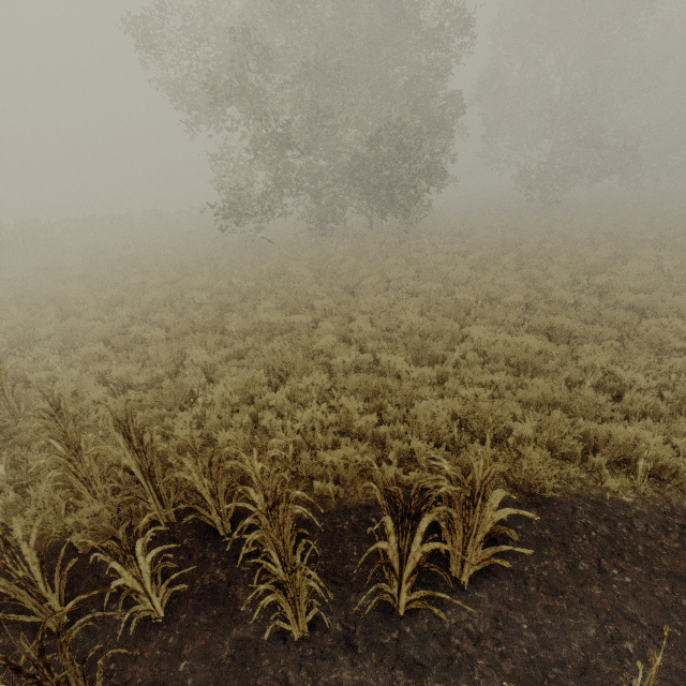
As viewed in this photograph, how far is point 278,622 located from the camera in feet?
9.72

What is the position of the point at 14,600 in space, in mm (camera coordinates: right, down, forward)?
(-2900, 2275, 3027)

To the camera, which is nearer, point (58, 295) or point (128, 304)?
point (128, 304)

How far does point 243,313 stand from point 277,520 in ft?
24.7

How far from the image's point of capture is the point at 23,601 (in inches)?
122

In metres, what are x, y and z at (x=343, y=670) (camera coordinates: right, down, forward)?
(0.00, 2.92, 3.06)

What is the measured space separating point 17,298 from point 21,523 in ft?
39.5

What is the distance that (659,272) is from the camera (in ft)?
40.1

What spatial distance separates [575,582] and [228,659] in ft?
11.6

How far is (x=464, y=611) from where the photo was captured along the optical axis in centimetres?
342

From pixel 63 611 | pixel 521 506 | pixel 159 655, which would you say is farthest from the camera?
pixel 521 506

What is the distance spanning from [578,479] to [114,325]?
37.3ft

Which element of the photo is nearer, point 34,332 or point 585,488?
point 585,488

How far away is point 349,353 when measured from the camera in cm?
759

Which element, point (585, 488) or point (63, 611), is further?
point (585, 488)

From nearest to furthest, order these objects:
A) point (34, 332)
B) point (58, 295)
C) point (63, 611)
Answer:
point (63, 611) < point (34, 332) < point (58, 295)

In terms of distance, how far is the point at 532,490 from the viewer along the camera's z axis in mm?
4578

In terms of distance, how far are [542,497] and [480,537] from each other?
179 cm

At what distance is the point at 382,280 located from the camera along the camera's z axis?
12477 millimetres

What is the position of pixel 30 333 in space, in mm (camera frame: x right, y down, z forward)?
(-8796, -256, 9656)

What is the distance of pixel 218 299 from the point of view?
436 inches

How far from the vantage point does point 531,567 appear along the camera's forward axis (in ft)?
12.3
